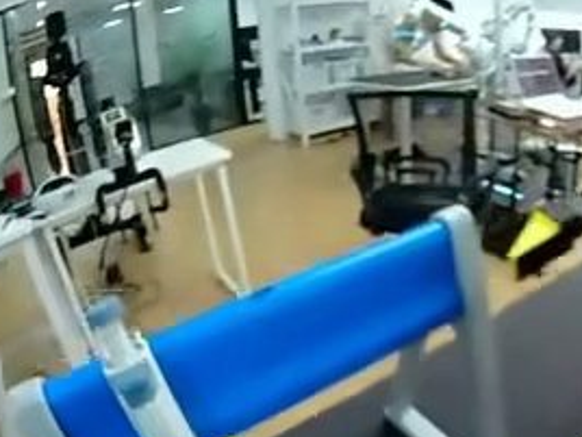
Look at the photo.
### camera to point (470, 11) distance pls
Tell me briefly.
Maybe 5.24 meters.

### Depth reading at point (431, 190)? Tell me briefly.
It's 1.58 meters away.

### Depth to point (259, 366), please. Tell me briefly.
The depth is 0.24 meters.

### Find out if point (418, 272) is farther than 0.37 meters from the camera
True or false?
False

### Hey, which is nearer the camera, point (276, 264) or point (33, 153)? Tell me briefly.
Pretty sure it's point (276, 264).

